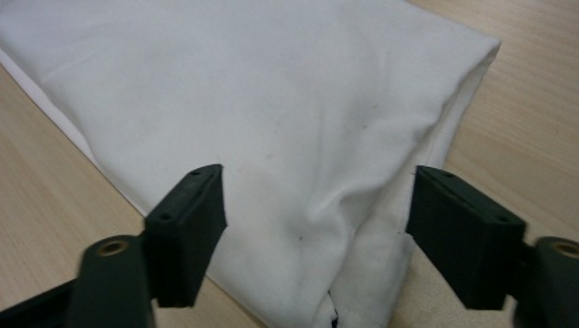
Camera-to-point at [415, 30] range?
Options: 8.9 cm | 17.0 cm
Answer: 17.0 cm
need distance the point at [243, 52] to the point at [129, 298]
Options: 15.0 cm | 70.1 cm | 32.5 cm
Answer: 15.0 cm
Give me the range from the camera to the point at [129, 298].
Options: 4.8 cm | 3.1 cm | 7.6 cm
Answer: 4.8 cm
